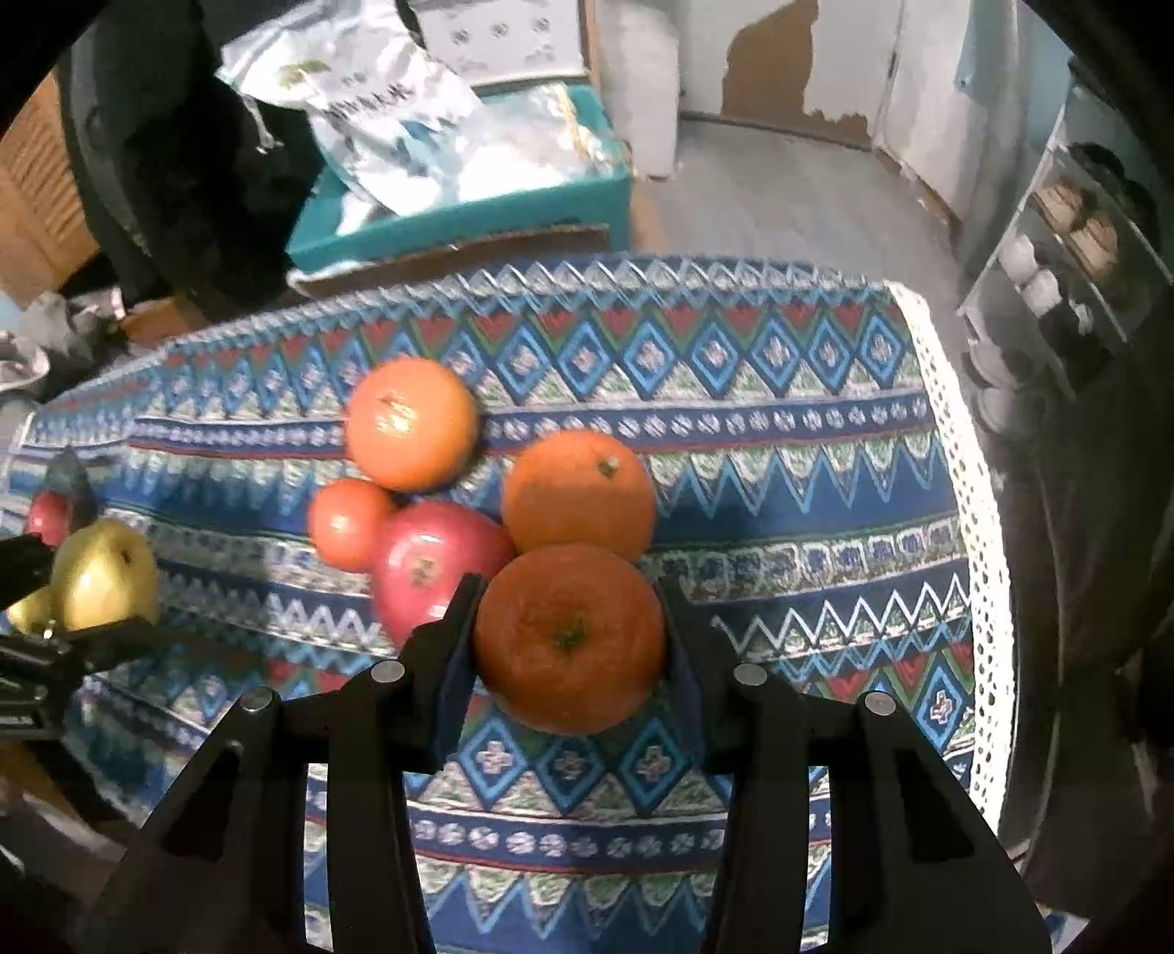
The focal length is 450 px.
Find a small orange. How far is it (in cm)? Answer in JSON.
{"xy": [577, 485], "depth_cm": 16.9}
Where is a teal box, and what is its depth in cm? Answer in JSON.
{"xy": [596, 200], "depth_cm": 36.3}
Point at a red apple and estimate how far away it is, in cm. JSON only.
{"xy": [438, 541], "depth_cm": 16.4}
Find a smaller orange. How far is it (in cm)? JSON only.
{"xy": [348, 511], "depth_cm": 18.8}
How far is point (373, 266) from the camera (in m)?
0.391
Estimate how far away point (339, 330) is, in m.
0.257
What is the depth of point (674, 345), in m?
0.243
